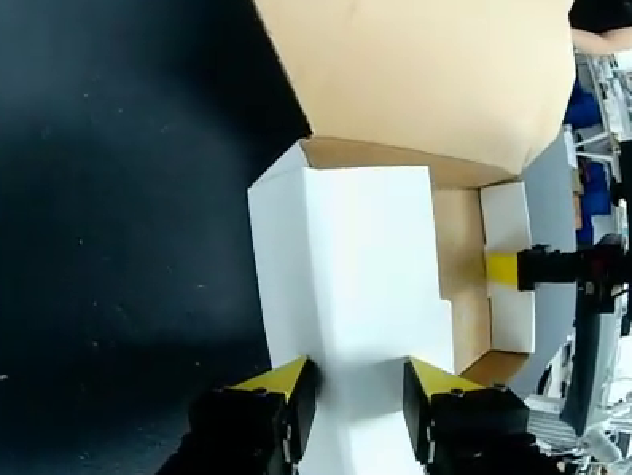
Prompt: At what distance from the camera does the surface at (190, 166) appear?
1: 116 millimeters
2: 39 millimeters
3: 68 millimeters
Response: 1

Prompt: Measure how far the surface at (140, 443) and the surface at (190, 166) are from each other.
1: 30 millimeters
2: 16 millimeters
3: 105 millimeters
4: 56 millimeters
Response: 3

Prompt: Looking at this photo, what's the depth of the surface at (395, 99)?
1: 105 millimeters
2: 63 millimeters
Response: 1

